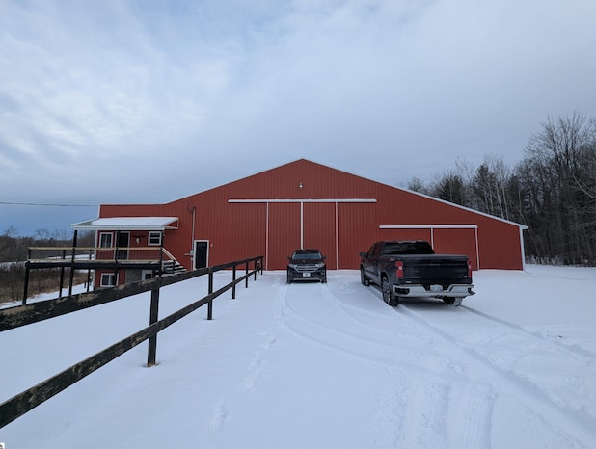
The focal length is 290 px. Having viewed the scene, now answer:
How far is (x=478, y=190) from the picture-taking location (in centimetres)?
3701

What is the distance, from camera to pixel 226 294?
9406mm

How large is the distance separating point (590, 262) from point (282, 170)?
87.7 ft

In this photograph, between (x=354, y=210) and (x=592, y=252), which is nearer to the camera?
(x=354, y=210)

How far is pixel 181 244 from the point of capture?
19.0m

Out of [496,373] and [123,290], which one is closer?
[123,290]

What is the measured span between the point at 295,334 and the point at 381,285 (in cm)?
439

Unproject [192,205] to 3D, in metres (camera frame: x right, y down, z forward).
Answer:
(-6.93, -1.24, 19.07)

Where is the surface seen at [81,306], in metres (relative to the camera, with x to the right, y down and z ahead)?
(-1.63, 0.62, 2.20)

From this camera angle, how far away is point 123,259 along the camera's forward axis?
61.4ft

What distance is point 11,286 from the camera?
30092 millimetres

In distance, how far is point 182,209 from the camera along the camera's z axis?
758 inches

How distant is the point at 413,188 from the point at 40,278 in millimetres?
52417

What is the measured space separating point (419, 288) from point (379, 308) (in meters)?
1.11

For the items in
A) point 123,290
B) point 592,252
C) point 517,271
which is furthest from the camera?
point 592,252

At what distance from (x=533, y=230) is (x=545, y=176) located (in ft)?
19.3

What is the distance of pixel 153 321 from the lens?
365 centimetres

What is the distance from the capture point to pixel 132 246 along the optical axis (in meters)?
19.7

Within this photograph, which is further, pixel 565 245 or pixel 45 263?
pixel 565 245

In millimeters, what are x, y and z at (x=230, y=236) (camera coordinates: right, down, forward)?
(-4312, 767, 18674)

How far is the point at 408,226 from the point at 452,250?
3.03m

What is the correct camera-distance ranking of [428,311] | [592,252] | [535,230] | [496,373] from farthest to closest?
1. [535,230]
2. [592,252]
3. [428,311]
4. [496,373]

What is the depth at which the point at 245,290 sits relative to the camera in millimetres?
10271
